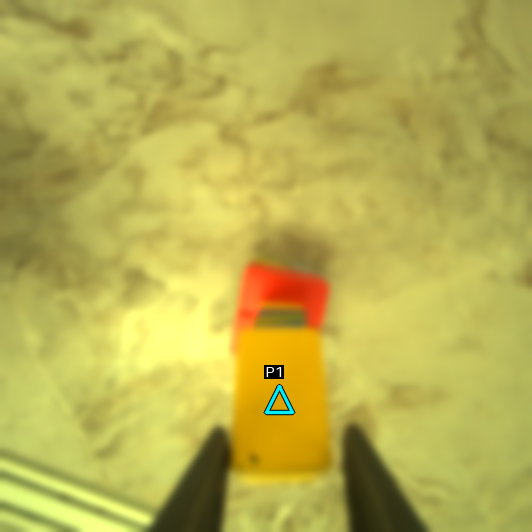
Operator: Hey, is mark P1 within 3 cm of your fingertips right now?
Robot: yes
